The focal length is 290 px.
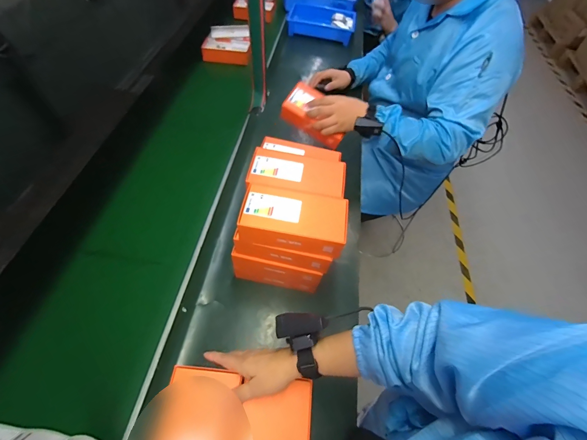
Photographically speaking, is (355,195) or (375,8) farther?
(375,8)

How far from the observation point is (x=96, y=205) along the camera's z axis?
79.1cm

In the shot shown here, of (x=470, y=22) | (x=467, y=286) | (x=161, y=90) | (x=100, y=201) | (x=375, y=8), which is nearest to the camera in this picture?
(x=470, y=22)

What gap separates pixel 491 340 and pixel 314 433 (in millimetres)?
441

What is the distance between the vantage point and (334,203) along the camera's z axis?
1.795 feet

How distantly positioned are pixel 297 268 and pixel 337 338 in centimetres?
20.6

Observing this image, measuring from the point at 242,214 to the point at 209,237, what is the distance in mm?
254

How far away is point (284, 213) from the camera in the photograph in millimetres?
523

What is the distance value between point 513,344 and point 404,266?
1410mm

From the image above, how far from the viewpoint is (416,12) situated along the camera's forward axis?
34.52 inches

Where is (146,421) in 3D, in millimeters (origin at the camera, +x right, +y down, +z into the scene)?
(-259, 355, 519)

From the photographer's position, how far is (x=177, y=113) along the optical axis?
3.480 feet

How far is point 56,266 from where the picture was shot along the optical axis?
693mm

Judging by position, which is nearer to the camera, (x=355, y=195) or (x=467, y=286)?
(x=355, y=195)

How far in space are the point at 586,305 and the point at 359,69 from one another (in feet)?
5.89

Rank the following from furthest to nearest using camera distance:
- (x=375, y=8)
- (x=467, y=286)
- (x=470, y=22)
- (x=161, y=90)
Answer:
1. (x=467, y=286)
2. (x=375, y=8)
3. (x=161, y=90)
4. (x=470, y=22)

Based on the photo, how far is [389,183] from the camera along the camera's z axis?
3.460 feet

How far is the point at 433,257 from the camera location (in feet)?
5.21

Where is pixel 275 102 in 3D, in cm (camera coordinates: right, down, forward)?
(-6.5, -42.7, 106.7)

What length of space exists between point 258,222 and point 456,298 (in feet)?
4.52

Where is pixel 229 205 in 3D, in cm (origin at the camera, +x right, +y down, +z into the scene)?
(-16.7, -3.9, 77.0)

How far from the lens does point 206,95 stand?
3.667 feet

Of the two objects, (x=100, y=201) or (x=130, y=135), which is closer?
(x=100, y=201)
